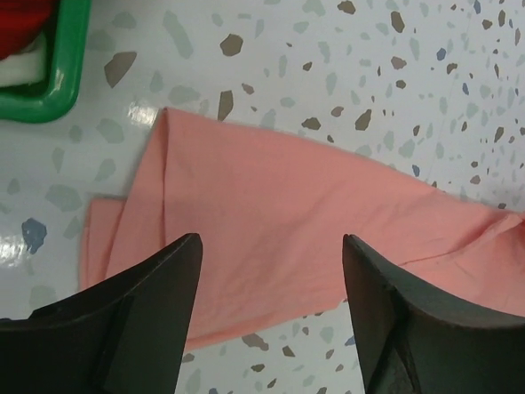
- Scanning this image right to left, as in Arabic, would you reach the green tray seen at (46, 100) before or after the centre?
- After.
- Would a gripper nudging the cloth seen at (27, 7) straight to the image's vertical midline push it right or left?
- Right.
